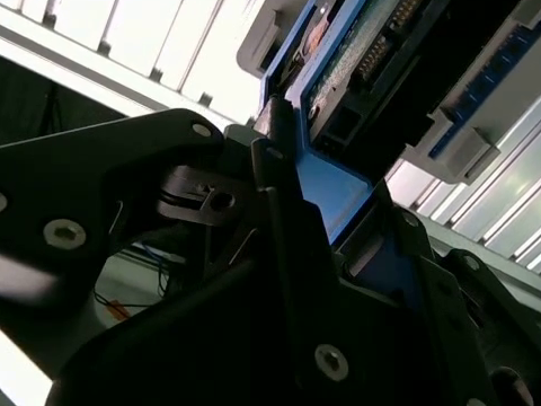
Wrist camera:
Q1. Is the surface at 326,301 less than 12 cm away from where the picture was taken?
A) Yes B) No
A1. A

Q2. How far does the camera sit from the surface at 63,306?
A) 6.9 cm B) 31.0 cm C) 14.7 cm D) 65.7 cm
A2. A

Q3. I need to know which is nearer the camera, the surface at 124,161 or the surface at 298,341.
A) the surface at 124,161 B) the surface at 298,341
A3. B

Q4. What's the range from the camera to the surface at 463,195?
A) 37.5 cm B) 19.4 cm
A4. A

